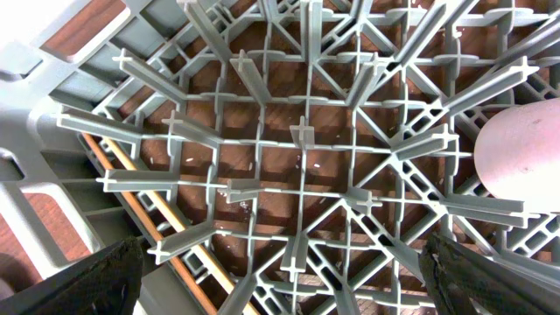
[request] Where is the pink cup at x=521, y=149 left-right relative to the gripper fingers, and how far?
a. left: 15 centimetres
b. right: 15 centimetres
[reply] b. right: 15 centimetres
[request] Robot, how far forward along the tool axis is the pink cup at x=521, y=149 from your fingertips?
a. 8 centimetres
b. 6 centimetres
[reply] a. 8 centimetres
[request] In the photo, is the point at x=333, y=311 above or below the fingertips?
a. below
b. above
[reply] a. below
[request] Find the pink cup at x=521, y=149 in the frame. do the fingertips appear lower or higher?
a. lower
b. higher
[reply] a. lower
